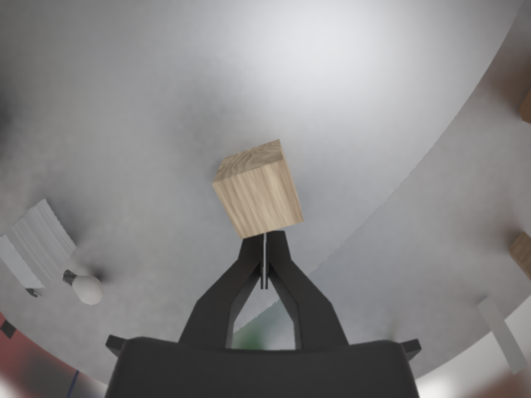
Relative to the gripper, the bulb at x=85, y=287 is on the left.
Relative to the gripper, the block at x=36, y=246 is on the left.
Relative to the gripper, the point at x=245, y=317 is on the left.
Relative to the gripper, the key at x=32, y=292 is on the left.
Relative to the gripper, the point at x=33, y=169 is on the left.
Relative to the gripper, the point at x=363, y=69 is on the right.
